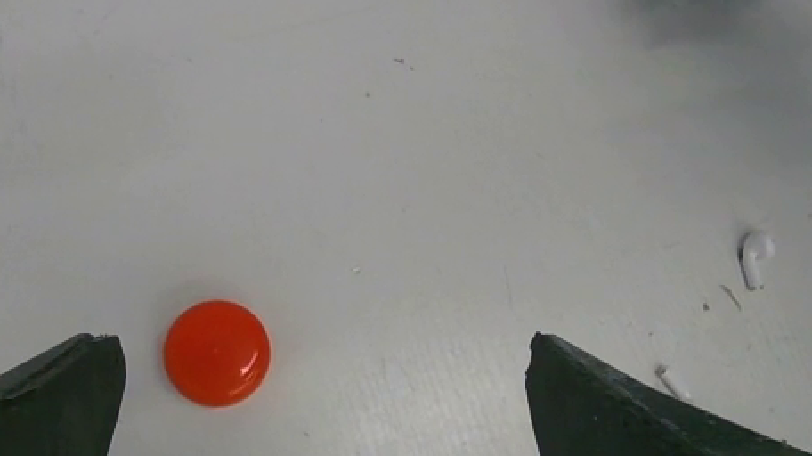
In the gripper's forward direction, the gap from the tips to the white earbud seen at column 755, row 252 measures 16.4 cm.
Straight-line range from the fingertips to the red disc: 17.7 cm.
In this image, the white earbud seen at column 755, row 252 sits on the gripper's right.
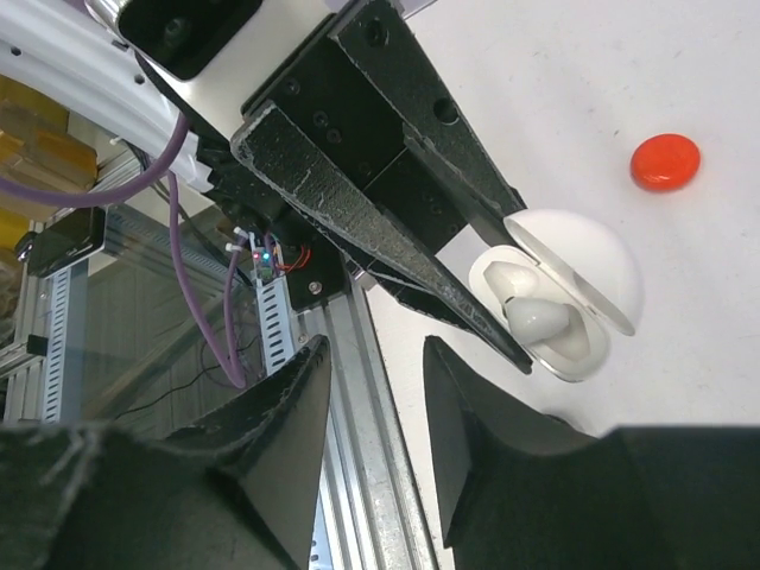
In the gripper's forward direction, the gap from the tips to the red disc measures 23.2 cm.
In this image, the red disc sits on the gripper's right.
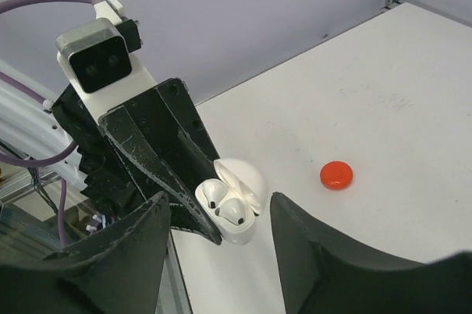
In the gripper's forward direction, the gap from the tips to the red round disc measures 20.3 cm.
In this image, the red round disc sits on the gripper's right.
